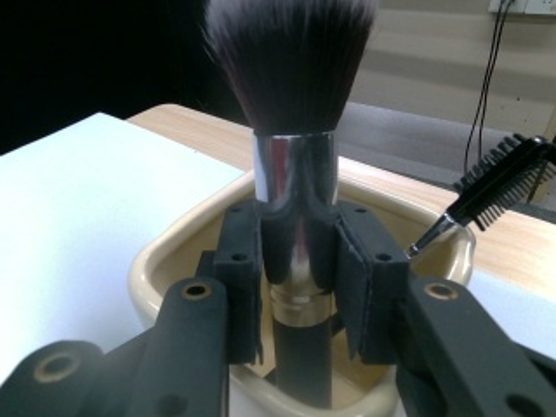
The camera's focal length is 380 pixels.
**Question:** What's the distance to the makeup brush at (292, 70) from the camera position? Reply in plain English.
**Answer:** The makeup brush at (292, 70) lies at roughly 72 millimeters from the camera.

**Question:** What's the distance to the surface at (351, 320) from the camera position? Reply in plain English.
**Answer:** The surface at (351, 320) lies at roughly 84 millimeters from the camera.

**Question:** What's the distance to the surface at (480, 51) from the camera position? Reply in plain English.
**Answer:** The surface at (480, 51) lies at roughly 1127 millimeters from the camera.

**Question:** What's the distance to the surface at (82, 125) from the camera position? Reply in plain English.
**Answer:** The surface at (82, 125) lies at roughly 454 millimeters from the camera.

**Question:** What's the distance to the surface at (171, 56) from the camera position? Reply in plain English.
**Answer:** The surface at (171, 56) lies at roughly 1422 millimeters from the camera.

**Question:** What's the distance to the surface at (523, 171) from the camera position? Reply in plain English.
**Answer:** The surface at (523, 171) lies at roughly 99 millimeters from the camera.

